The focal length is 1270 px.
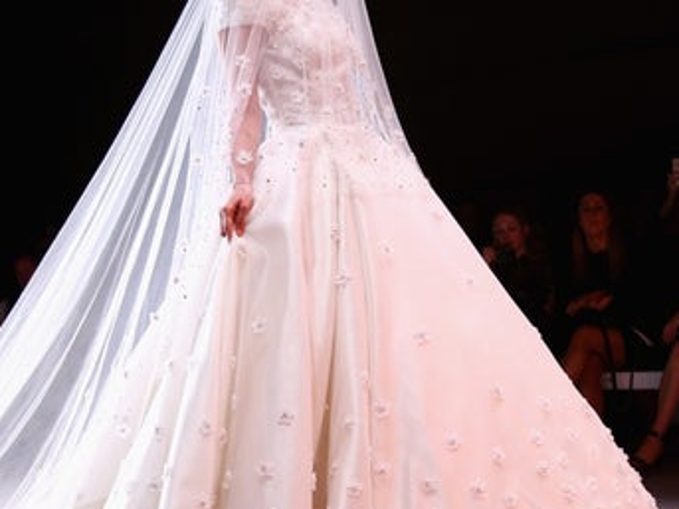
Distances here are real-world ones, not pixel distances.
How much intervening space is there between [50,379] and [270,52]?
2.85 feet

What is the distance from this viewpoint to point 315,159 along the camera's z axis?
225 cm

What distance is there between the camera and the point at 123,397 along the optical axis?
220 cm

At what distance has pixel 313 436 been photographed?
196 centimetres

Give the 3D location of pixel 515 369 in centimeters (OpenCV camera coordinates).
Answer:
(30, 20, 221)

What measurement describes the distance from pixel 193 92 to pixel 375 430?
0.83m

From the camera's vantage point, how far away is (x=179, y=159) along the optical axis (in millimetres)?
2482

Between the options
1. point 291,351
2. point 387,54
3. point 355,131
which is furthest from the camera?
point 387,54

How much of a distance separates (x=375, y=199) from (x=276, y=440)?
1.73ft

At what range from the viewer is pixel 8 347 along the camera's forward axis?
9.08 ft

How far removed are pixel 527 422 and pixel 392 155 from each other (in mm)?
555

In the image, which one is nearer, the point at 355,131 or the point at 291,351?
the point at 291,351

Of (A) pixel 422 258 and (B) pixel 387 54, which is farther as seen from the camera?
(B) pixel 387 54

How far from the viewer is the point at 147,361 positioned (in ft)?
7.12

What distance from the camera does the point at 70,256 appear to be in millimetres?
2647

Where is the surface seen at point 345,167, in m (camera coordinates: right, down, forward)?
(0.01, -0.15, 2.27)

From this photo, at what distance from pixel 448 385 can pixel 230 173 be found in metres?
0.51

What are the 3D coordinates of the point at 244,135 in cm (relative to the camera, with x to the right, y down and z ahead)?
(-17, -21, 222)

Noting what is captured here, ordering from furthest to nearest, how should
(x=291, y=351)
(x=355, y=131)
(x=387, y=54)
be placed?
(x=387, y=54), (x=355, y=131), (x=291, y=351)

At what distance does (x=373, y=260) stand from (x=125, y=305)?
1.92ft

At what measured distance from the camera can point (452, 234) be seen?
2329 millimetres

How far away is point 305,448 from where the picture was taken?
1.91m
